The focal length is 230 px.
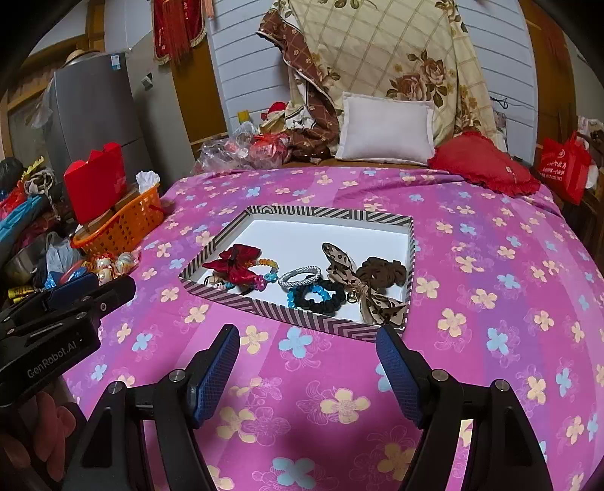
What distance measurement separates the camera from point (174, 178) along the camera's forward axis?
1525mm

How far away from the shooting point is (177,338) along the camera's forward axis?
0.285 meters

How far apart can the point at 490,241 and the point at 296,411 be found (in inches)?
16.93

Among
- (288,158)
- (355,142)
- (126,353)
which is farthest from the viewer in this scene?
(288,158)

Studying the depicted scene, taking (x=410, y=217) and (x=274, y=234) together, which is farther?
(x=274, y=234)

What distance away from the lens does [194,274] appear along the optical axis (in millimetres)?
361

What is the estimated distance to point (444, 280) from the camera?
292 mm

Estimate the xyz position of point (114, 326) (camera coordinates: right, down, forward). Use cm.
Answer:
(-35.0, 10.7, 31.6)

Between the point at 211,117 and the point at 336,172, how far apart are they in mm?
1034

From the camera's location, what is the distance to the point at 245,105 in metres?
1.055

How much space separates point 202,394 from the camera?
69 millimetres

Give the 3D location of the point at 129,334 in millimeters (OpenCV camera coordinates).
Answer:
(-294, 110, 300)

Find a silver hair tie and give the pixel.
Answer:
(300, 276)

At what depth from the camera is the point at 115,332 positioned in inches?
11.93

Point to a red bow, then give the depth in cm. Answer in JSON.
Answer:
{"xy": [236, 264], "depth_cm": 33.5}

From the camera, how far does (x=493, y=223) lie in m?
0.374

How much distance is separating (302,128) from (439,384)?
1.024 meters

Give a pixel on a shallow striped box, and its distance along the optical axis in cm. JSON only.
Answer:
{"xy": [287, 314], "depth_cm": 26.4}

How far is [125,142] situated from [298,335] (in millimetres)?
1520

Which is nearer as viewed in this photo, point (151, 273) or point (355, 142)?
point (151, 273)

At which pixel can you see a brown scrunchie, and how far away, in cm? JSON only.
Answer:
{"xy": [378, 276], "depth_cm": 28.1}
